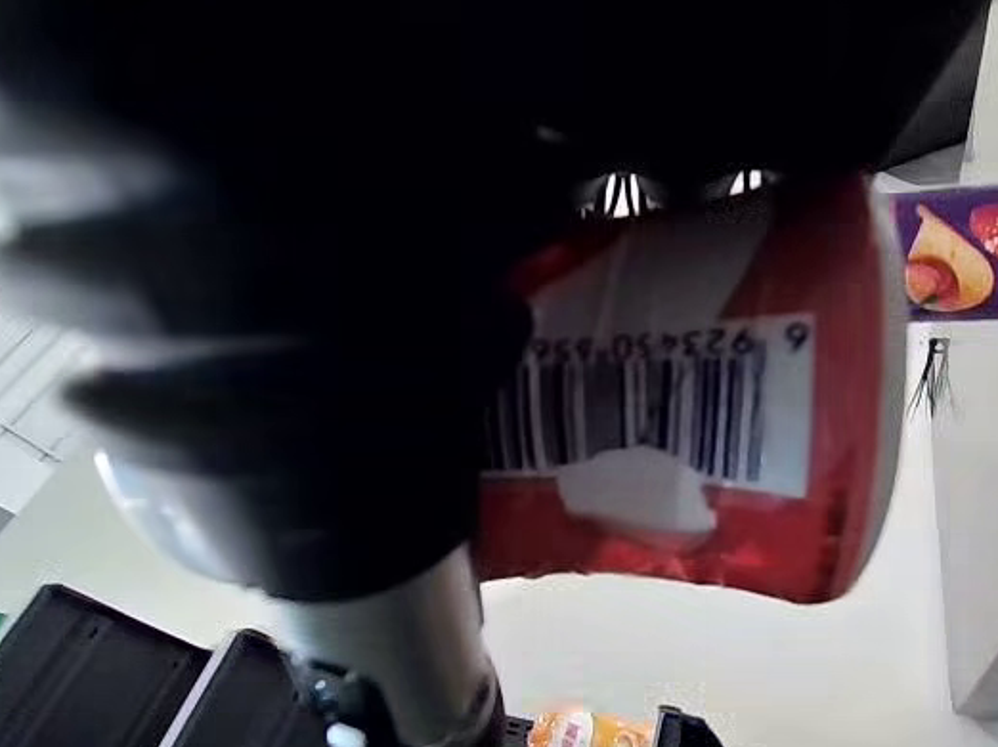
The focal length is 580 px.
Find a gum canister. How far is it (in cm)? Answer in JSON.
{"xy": [698, 419], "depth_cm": 7.4}
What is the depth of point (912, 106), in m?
0.061
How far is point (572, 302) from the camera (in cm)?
7.2
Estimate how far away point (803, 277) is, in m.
0.066
